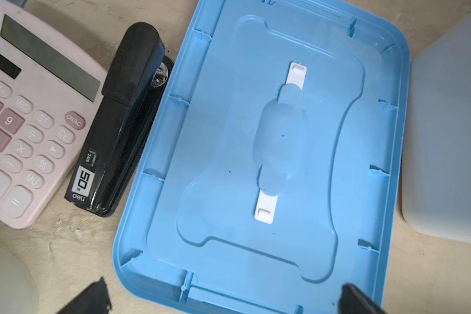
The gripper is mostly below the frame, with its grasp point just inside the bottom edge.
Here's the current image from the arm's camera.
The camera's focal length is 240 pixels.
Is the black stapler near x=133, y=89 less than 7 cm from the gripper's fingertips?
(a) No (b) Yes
(a)
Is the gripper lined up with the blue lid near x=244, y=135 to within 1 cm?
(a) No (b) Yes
(a)
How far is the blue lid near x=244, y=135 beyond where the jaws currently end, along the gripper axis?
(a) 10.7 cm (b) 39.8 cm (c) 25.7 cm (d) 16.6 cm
(d)
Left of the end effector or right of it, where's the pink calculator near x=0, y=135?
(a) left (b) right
(a)
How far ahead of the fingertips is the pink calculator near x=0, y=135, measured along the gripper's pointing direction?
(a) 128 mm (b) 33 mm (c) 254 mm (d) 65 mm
(a)
